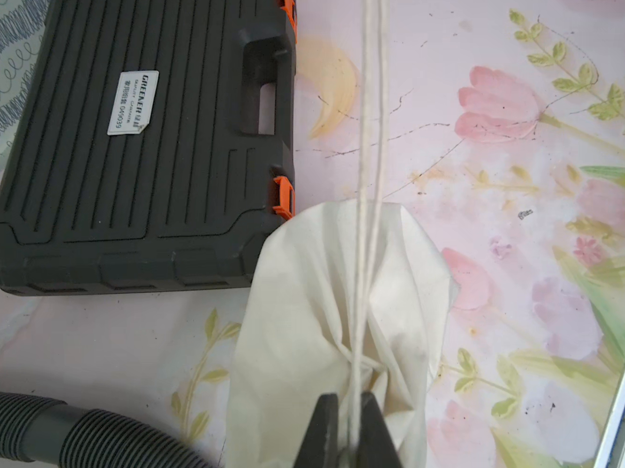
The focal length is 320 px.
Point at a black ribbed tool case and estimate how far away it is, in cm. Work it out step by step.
Location: (135, 128)
Edge pixels: (18, 126), (291, 126)
Span in the image = 291 - 18 = 273 px
True span ≈ 26.8 cm
Depth = focal length × true span / span in the image = 320 × 26.8 / 273 = 31.4 cm
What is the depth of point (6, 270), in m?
0.275
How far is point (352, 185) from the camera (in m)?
0.366
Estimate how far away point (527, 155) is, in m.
0.366
